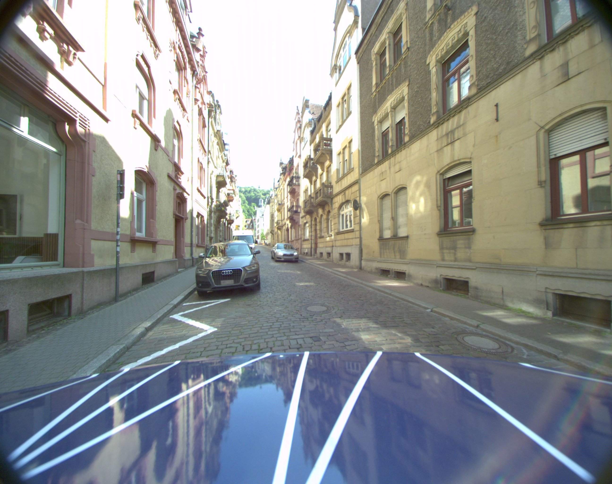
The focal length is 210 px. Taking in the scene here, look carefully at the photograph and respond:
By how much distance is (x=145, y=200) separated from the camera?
7556 millimetres

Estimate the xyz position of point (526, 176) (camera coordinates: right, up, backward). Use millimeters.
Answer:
(4512, 1393, -4415)

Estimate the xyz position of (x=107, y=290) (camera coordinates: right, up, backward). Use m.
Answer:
(-4.75, -1.10, -5.12)

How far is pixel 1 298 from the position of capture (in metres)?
2.95

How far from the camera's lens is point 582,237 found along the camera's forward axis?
12.2 ft

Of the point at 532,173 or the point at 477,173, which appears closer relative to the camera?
the point at 532,173

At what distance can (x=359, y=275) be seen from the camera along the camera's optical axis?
1039 centimetres

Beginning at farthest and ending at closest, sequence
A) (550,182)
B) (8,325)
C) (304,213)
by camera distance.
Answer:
(304,213) > (550,182) > (8,325)

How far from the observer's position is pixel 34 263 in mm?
5132

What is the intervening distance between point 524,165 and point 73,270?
9.54 meters

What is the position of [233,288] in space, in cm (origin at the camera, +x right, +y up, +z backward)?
(-197, -116, -572)

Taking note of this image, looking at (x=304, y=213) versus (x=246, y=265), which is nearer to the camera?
(x=246, y=265)

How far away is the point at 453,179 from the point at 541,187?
2189 mm

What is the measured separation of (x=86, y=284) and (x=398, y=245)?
29.7ft

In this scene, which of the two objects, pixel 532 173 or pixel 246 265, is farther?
pixel 246 265

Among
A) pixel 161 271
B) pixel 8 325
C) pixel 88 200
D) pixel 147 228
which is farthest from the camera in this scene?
pixel 161 271

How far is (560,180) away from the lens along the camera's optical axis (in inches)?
171

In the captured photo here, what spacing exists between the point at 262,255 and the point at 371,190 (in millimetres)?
16633

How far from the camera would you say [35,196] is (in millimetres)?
5204

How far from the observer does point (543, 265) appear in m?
4.19

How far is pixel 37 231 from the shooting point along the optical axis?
17.1 feet

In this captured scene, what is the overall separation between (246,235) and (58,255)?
14165 millimetres

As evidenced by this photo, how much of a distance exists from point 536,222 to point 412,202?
3596 mm
